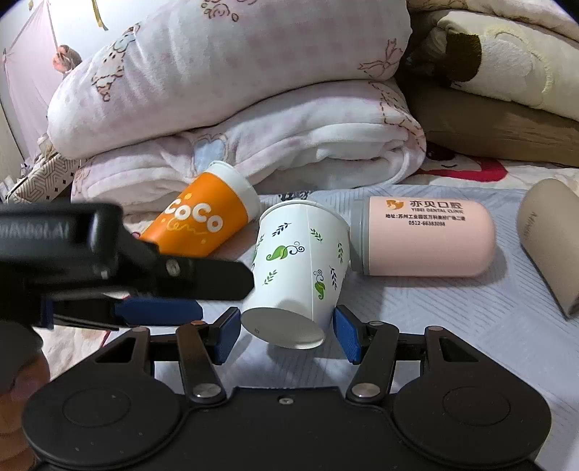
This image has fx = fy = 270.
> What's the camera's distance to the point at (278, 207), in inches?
6.3 in
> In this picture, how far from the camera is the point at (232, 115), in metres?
0.333 m
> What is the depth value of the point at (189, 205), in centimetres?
25.1 cm
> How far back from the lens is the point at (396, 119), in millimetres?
257 mm
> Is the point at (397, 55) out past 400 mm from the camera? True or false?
False
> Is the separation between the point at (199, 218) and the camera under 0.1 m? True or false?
False
